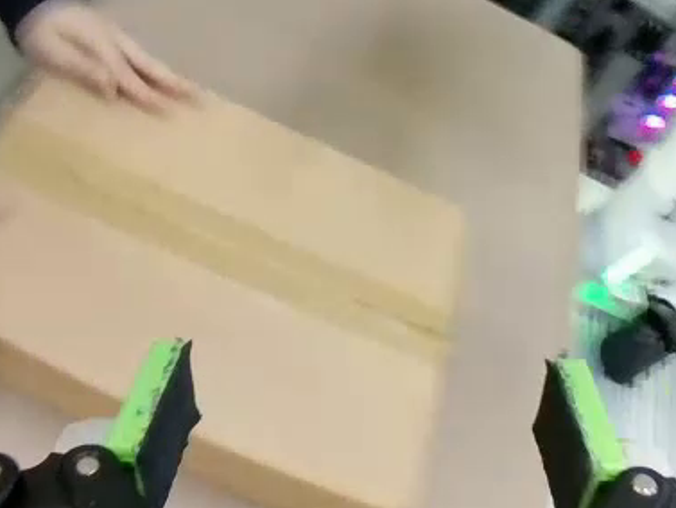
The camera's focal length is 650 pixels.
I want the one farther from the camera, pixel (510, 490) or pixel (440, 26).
pixel (440, 26)
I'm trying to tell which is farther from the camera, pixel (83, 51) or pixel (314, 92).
pixel (314, 92)
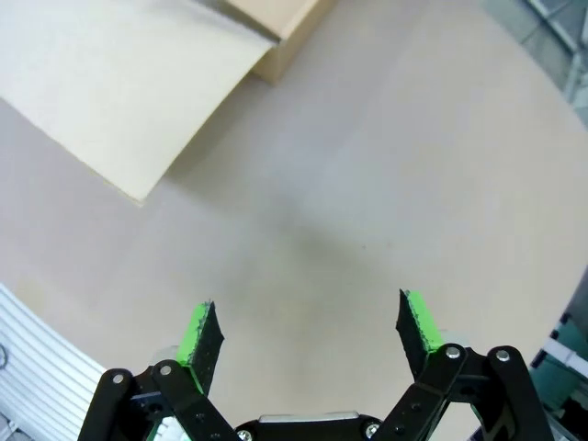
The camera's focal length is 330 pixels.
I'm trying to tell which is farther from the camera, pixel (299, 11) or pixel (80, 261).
pixel (80, 261)
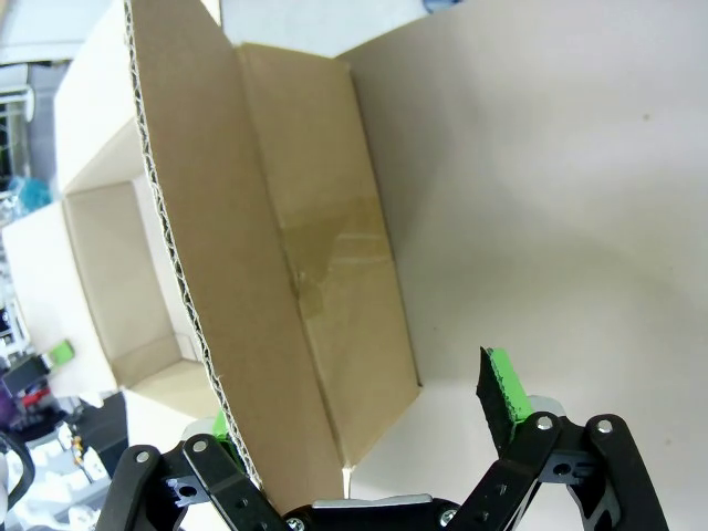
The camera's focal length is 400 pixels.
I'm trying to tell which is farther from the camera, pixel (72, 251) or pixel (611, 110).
pixel (72, 251)
